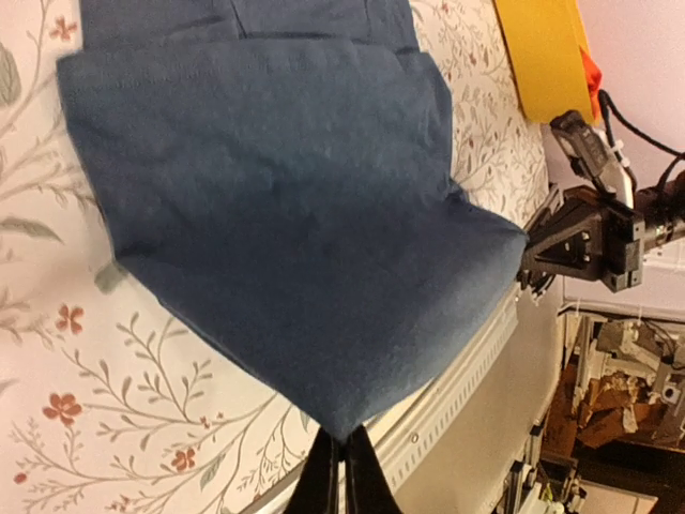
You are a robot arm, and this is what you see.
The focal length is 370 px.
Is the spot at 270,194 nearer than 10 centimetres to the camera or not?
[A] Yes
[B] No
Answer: B
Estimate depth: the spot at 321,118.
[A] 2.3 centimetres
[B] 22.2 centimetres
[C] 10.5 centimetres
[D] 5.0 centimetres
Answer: B
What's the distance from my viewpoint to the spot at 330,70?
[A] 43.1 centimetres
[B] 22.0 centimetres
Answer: B
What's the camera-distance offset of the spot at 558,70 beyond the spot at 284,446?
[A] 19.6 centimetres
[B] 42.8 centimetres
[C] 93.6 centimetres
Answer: A
